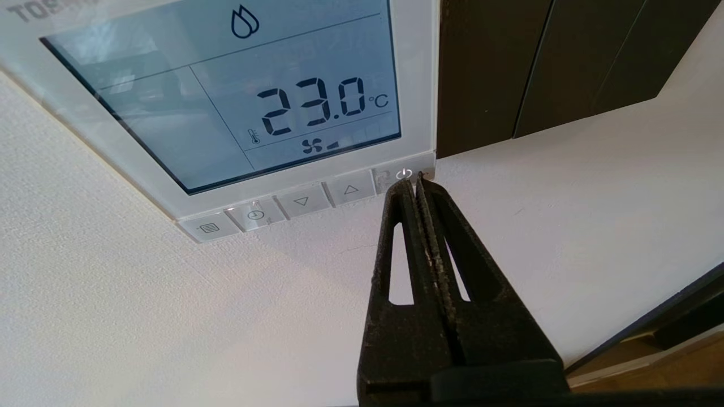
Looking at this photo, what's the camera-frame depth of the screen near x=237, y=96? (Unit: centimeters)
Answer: 8.0 centimeters.
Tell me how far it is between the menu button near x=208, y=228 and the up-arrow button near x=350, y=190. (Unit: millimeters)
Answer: 46 millimeters.
